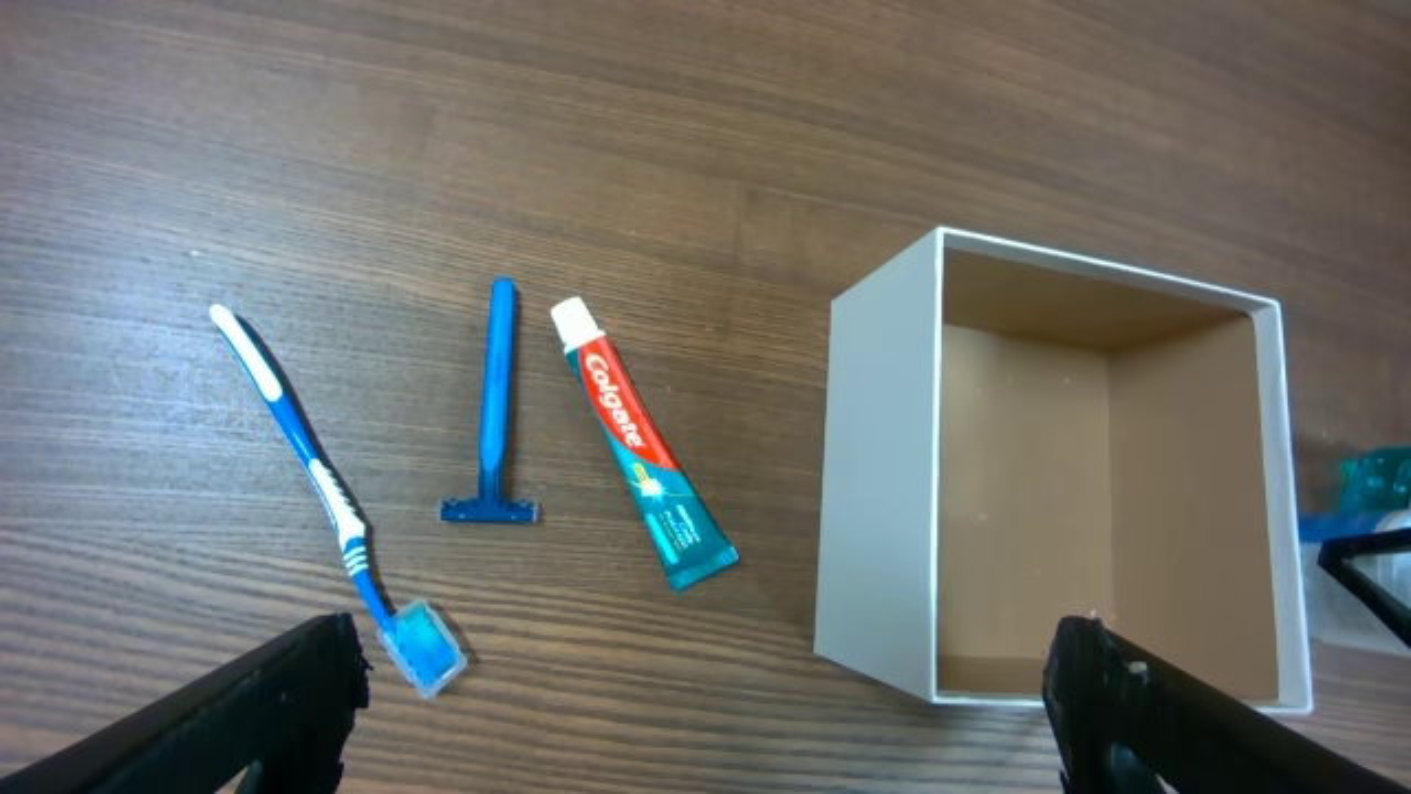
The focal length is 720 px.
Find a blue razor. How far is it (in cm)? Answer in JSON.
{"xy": [488, 508], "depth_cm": 31.6}
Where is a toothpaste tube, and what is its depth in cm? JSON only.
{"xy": [697, 552], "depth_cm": 33.5}
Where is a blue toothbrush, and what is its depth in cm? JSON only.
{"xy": [419, 640], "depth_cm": 29.8}
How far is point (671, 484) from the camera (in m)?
0.332
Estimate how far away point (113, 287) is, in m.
0.302
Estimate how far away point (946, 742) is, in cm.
36.2
